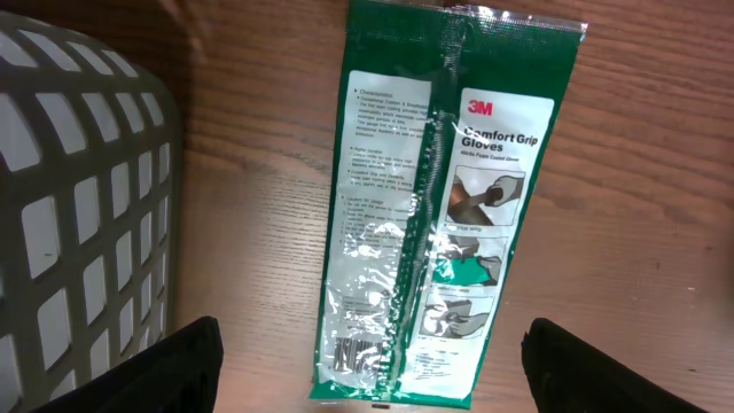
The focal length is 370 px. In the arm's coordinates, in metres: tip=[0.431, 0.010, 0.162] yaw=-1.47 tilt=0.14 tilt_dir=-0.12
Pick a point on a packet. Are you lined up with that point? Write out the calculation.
Packet: at (457, 70)
Where the gripper would land: (359, 182)
Gap right in the picture: about 0.059 m
Gap up in the picture: about 0.070 m
Picture right, in the arm's axes = (cos(yaw), sin(yaw)) = (cos(-1.47), sin(-1.47)) = (0.101, -0.995)
Picture up, in the arm's axes = (-sin(yaw), cos(yaw)) = (0.995, 0.101)
Move = gap right * picture right + gap up * picture up = 0.059 * (0.101, -0.995) + 0.070 * (0.995, 0.101) = (0.076, -0.052) m
Goal = tip + move = (0.431, 0.010) + (0.076, -0.052) = (0.507, -0.042) m
Length of the move = sqrt(0.076^2 + (-0.052)^2) = 0.092 m
Lined up (within 0.02 m)? 0.092 >= 0.02, so no
